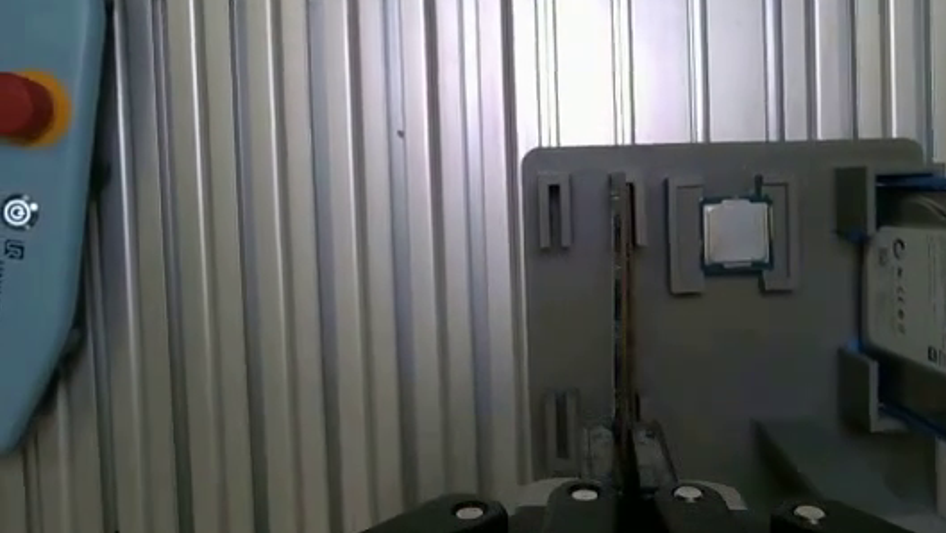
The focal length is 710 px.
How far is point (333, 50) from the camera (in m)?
0.361
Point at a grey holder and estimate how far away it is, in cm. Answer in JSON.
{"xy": [712, 378], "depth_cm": 36.3}
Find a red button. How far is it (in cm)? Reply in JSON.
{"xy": [24, 108], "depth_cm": 31.2}
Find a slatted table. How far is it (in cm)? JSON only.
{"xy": [320, 324], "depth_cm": 36.6}
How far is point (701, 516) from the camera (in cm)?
10.3
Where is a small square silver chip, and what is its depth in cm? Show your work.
Position in the image: (734, 235)
Edge pixels: (735, 199), (735, 269)
Apparent span = 269 - 199 = 70 px
Real span ≈ 3.4 cm
Distance = focal length × real span / apparent span = 710 × 3.4 / 70 = 34.5 cm
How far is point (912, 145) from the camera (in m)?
0.362
